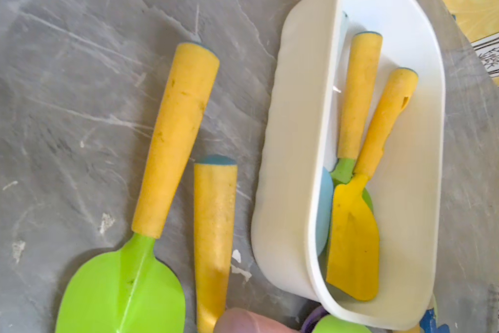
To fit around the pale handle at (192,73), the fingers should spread 0.022 m.
